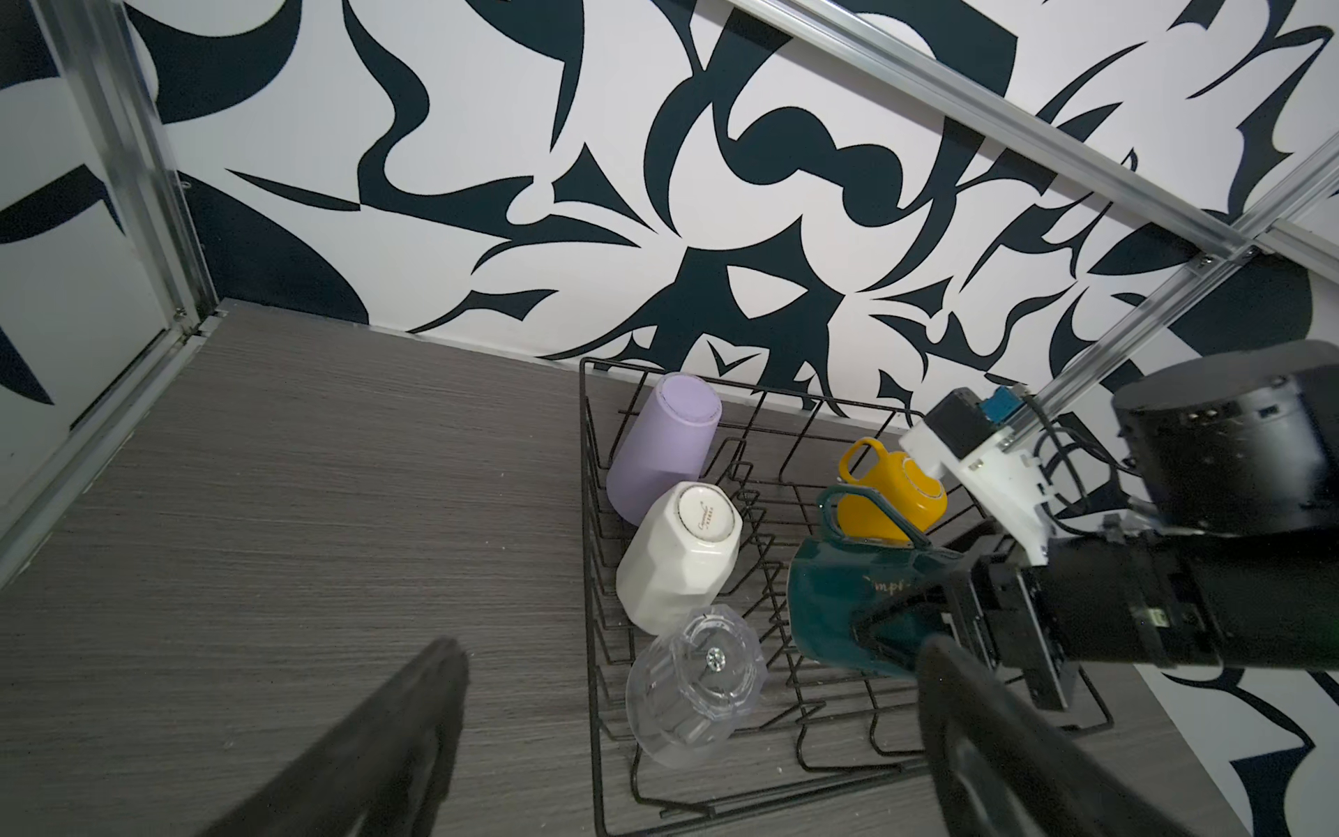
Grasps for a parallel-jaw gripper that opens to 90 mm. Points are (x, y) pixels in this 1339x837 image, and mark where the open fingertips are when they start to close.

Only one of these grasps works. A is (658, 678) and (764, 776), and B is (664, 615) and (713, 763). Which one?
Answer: B

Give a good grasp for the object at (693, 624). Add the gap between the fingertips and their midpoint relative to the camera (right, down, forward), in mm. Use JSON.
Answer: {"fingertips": [[660, 617], [741, 748]], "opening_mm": 90, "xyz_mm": [11, 174, 315]}

